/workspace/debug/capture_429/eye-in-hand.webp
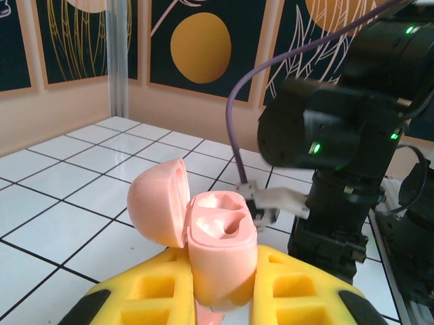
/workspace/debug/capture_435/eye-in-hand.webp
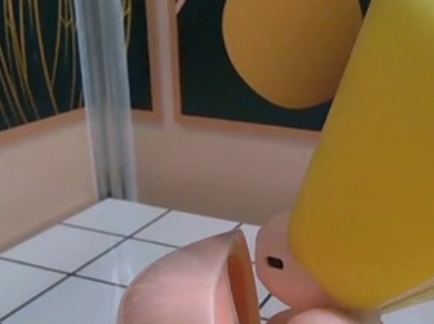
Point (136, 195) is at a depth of ninety centimetres.
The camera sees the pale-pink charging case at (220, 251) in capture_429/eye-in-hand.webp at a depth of seven centimetres.
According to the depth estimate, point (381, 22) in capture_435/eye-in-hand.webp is six centimetres from the camera.
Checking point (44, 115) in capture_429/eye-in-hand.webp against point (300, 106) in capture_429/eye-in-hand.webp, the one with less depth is point (300, 106) in capture_429/eye-in-hand.webp.
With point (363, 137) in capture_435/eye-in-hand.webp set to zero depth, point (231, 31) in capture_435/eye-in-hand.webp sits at seventy-one centimetres.
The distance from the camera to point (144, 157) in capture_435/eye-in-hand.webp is eighty-nine centimetres.
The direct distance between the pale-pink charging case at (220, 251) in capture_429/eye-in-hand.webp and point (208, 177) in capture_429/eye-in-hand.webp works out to forty-nine centimetres.
